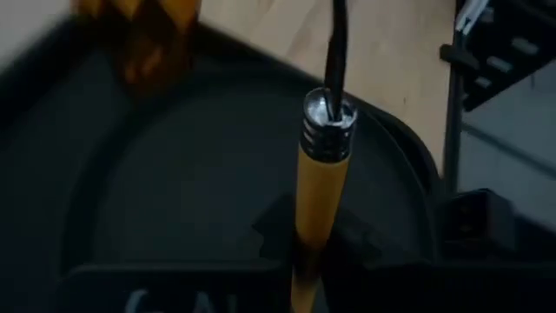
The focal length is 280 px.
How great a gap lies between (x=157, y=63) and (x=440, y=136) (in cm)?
31.0

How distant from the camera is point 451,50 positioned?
1.303 ft

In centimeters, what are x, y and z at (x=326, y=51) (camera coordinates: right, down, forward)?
(5.5, -12.6, 33.2)

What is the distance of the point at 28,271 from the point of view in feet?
0.580

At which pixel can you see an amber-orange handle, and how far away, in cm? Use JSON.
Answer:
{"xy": [316, 196], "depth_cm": 6.4}

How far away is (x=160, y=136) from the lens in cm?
21.9

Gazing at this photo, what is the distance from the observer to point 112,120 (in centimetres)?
22.7

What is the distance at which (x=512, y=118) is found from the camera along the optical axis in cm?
170.8

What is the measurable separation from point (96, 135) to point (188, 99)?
7.6 centimetres

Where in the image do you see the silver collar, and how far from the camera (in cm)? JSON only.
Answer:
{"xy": [328, 123], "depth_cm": 5.4}

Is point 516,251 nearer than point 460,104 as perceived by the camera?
Yes

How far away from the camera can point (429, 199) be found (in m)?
0.249

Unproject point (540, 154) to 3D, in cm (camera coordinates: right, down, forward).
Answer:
(154.2, -2.7, 164.4)

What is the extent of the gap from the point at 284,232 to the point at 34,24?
0.310 meters

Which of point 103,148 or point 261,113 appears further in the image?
point 261,113

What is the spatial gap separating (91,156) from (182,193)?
2.52 inches

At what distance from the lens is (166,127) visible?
22.2 cm

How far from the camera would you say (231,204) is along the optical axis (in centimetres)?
22.1

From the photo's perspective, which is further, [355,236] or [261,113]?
[261,113]
